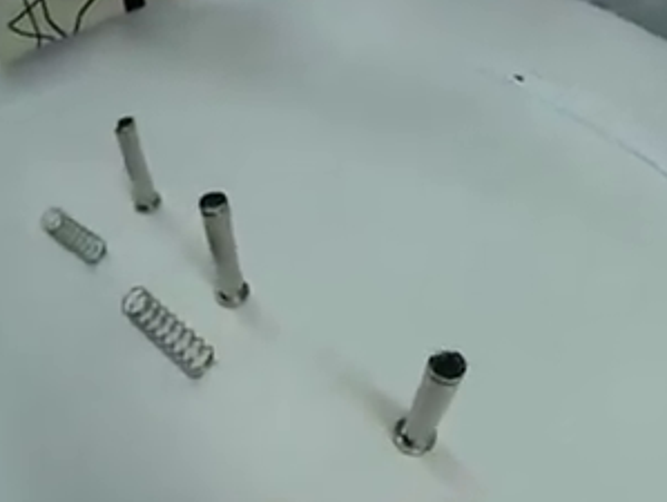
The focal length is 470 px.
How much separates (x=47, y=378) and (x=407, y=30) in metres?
0.49

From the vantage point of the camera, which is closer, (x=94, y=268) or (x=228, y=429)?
(x=228, y=429)

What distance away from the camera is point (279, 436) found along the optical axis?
17.1 centimetres

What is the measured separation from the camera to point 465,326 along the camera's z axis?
0.21 metres

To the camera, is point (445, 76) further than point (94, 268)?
Yes

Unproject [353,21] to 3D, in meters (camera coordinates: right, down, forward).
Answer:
(0.025, -0.268, 0.506)

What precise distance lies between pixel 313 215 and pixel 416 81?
0.20 metres

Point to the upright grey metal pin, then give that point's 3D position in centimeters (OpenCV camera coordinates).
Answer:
(431, 402), at (3.1, 4.7, 14.2)

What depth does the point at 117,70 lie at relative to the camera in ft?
1.36

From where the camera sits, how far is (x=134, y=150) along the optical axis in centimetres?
23.4

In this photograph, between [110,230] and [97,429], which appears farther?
[110,230]

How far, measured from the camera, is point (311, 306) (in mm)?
216

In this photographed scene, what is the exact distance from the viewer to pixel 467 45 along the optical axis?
47.2 cm

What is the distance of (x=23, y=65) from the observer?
18.10 inches

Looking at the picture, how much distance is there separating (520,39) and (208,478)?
576 mm

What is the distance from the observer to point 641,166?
0.33 m

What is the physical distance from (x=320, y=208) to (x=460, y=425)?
0.14m

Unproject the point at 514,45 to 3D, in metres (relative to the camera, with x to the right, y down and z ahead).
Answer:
(0.211, -0.247, 0.496)
